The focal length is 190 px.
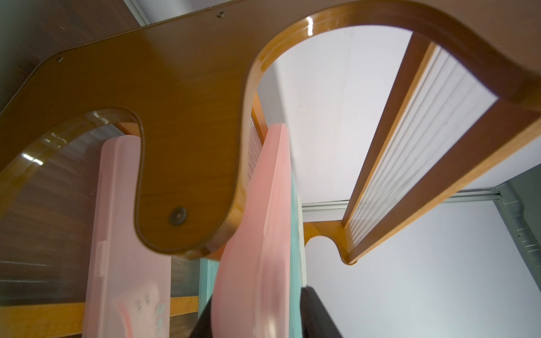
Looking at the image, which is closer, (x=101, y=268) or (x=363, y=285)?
(x=101, y=268)

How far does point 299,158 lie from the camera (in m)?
0.577

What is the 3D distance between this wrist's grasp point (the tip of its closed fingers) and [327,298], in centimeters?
73.2

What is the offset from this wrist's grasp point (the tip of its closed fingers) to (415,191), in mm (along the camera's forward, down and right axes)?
(62, -44, 120)

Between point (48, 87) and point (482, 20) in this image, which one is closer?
point (482, 20)

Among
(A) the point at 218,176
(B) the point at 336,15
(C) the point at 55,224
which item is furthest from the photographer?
(C) the point at 55,224

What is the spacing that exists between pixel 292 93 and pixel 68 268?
0.395 metres

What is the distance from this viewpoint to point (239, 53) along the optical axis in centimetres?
9.1

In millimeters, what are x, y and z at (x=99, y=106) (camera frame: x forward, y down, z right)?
(97, -37, -87)

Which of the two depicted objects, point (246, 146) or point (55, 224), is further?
point (55, 224)

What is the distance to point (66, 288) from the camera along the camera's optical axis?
0.150m

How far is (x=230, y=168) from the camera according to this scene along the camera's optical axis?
68 millimetres

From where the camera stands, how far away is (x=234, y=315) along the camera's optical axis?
0.200 feet

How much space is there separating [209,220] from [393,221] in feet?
0.678

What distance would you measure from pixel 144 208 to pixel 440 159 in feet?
0.559

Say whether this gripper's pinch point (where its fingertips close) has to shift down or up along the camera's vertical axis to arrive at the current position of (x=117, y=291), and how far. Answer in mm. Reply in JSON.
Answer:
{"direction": "down", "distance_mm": 33}

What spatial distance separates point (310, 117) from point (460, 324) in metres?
0.761

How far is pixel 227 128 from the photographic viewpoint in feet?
0.247

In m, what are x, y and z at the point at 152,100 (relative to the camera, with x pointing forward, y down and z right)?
(0.091, -0.037, -0.057)

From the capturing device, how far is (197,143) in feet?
0.248

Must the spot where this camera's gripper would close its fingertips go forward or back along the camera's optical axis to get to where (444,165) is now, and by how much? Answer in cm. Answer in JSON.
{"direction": "forward", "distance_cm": 2.8}

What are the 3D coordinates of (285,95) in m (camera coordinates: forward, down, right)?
(0.395, -0.171, 0.030)

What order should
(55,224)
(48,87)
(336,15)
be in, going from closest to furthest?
(336,15) → (48,87) → (55,224)

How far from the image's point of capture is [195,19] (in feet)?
0.372

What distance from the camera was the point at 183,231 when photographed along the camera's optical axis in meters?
0.063
